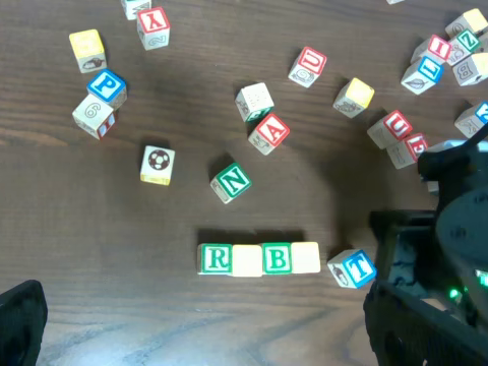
<question>If a horizontal line sweeps up the photo from its bottom edge, which would it touch first, the blue-bordered cube at pixel (106, 86) or the pale block at pixel (246, 253)?</question>
<answer>the pale block</answer>
<question>Measuring distance in pixels from the image's bottom edge, which of the pale block at pixel (246, 253) or the blue-bordered cube at pixel (106, 86) is farther?</question>
<answer>the blue-bordered cube</answer>
<question>If the gripper were directly over the blue-bordered cube at pixel (106, 86) but should be over the pale block at pixel (246, 253), which way should it shift to correct the error, right or left?</question>
<answer>right</answer>
<question>Counting sideways only, which of the pale block at pixel (246, 253) or the blue-bordered cube at pixel (106, 86) sits farther from the right side of the frame?</question>
<answer>the blue-bordered cube</answer>
